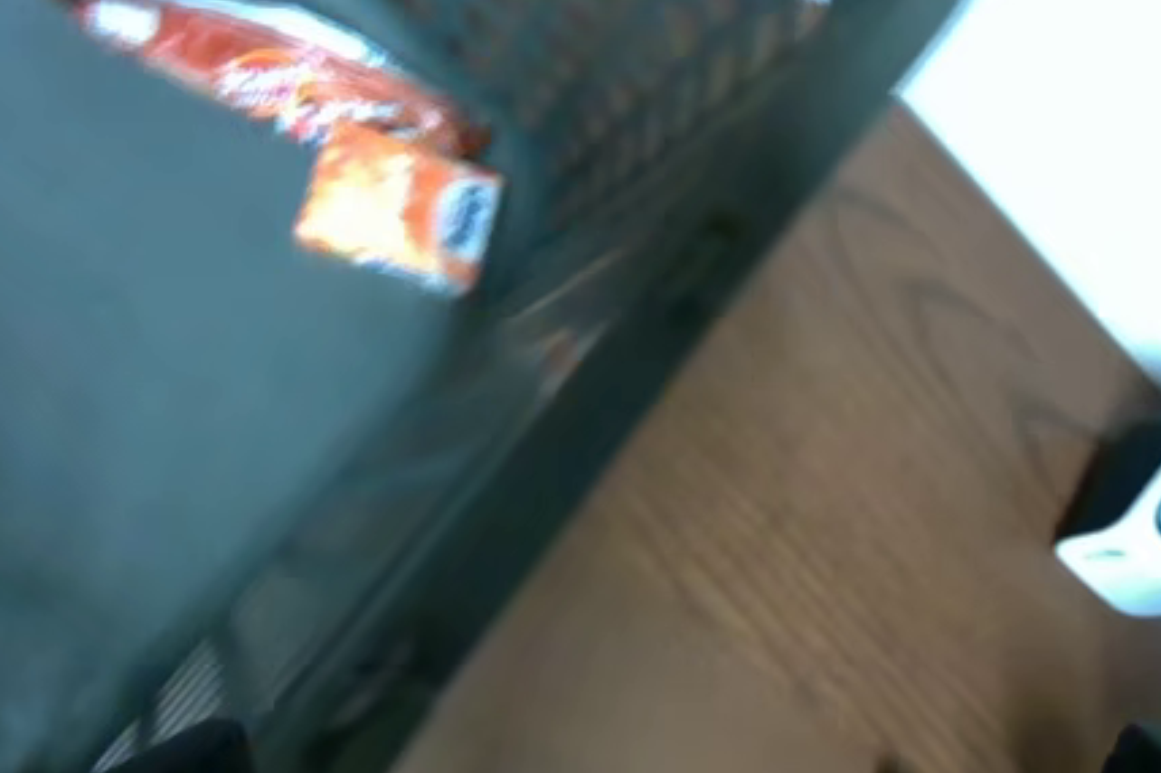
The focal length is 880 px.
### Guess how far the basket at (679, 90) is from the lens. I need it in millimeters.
312 mm

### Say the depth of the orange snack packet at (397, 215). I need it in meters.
0.365 m

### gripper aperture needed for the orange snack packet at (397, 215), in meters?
0.073 m

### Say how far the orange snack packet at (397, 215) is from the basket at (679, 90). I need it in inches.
5.2 in

